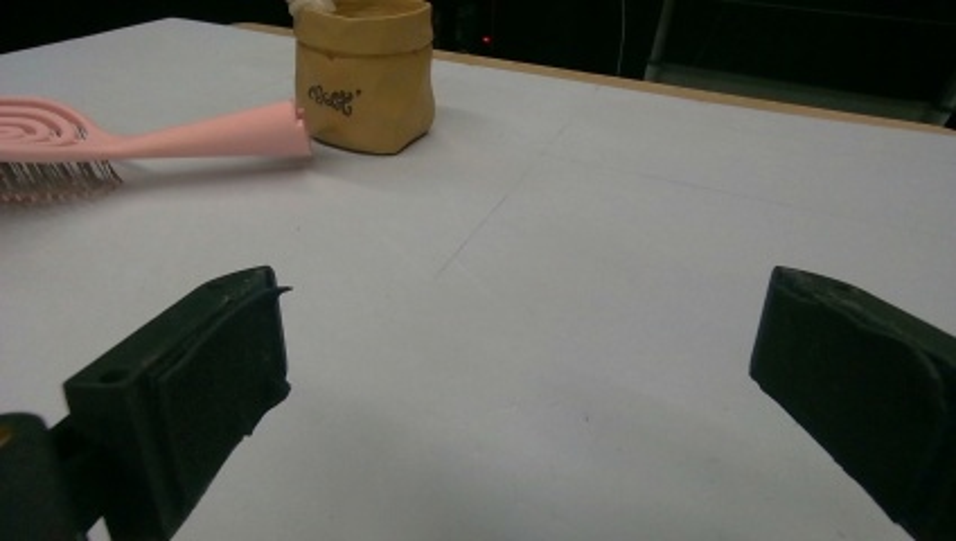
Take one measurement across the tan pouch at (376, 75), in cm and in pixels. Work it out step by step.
Actual span ≈ 7.7 cm
Opposite edges: (295, 78), (428, 74)
Apparent span = sqrt((428 - 295)^2 + (78 - 74)^2) = 133 px
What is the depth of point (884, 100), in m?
1.331
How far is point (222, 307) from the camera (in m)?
0.069
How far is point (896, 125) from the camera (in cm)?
35.5
